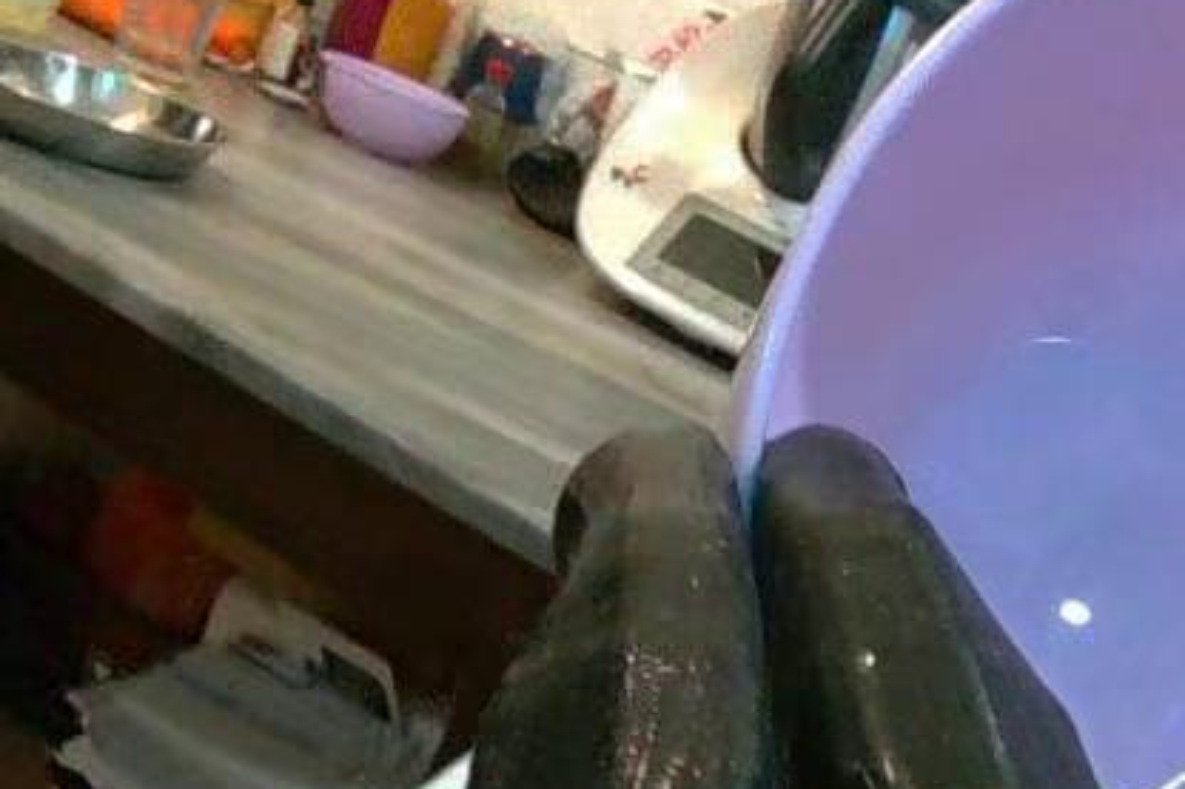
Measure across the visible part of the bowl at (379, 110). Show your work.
Actual span: about 11.7 cm
Edge pixels: (322, 86), (451, 141)
Span in the image = sqrt((451 - 322)^2 + (141 - 86)^2) = 140 px
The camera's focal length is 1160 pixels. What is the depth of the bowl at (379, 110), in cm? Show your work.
Distance from the camera = focal length * actual span / span in the image = 1160 * 11.7 / 140 = 96.9 cm
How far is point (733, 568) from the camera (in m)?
0.07
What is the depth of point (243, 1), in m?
1.14
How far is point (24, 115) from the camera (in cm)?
59.0
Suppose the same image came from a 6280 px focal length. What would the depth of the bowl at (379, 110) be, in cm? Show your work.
Distance from the camera = focal length * actual span / span in the image = 6280 * 11.7 / 140 = 524.8 cm
